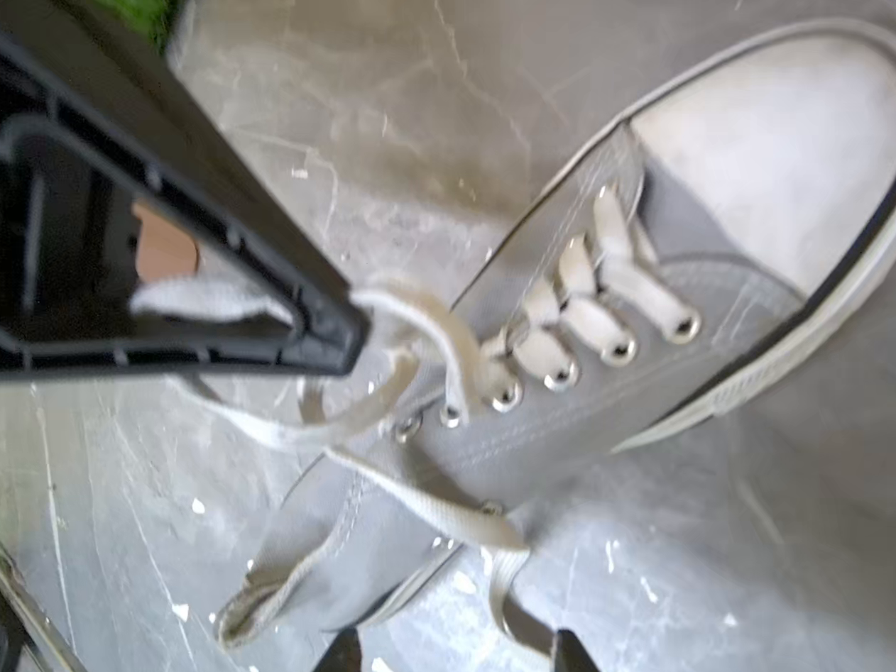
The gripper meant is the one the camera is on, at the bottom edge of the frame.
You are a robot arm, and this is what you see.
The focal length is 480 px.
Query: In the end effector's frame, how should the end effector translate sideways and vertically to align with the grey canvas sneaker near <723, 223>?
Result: right: 7.0cm, up: 6.7cm
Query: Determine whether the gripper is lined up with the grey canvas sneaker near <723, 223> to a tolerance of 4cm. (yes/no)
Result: no
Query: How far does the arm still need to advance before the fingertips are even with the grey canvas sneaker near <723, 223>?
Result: 6.5cm
